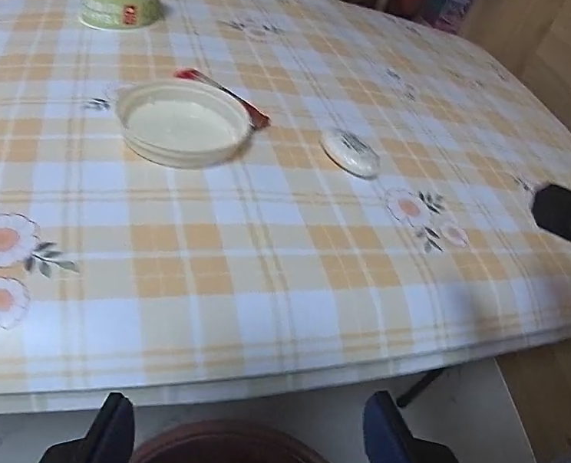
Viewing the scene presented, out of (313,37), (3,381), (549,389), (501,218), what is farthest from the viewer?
(549,389)

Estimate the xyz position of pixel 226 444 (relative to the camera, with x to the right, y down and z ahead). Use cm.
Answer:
(-5.8, 21.3, 43.9)

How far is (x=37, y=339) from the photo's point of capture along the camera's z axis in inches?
7.55

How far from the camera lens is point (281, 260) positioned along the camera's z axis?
0.265 metres

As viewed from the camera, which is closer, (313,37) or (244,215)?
(244,215)

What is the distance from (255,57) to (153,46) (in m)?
0.100

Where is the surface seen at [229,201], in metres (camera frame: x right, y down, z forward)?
(-0.034, -0.018, 0.286)

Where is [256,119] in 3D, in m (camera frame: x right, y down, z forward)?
(-0.021, -0.085, 0.348)

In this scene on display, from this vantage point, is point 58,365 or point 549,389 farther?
point 549,389

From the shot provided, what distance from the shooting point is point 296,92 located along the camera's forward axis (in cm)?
41.3

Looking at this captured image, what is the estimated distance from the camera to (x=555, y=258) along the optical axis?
1.223 feet

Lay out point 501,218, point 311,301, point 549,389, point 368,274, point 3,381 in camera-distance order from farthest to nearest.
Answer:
point 549,389 → point 501,218 → point 368,274 → point 311,301 → point 3,381

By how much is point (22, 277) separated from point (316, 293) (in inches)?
6.10

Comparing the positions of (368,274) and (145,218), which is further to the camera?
(368,274)

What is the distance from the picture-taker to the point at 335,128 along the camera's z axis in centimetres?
36.2

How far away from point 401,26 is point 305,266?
1.973 feet

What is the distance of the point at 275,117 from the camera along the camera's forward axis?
1.215 feet

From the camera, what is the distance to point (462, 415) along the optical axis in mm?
824

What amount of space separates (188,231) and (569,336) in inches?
12.63

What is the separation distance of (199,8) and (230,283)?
1.295 feet

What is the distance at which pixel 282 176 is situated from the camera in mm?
319

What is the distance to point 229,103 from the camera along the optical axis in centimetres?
34.3

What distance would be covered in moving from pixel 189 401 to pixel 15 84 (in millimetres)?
272
